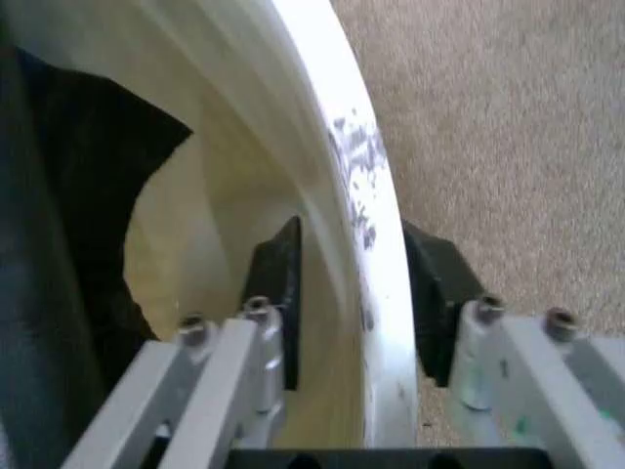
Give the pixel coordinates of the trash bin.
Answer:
(366, 195)

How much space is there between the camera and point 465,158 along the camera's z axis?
323 mm

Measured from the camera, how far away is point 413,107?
335mm

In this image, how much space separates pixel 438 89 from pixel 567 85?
0.403 ft

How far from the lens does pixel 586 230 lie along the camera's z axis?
30.0 centimetres

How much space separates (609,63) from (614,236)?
0.127m

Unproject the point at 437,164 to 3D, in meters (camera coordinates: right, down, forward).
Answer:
(0.135, -0.055, 0.328)

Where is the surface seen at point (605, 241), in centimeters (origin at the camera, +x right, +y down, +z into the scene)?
(28.4, 0.5, 29.6)

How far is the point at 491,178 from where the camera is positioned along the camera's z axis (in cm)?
31.8

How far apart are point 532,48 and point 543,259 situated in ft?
0.528

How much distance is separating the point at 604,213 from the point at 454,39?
19.2cm

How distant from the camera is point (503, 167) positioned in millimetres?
317

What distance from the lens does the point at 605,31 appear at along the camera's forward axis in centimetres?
30.8

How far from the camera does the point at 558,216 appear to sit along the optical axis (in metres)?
0.305

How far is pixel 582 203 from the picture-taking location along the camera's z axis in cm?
30.1
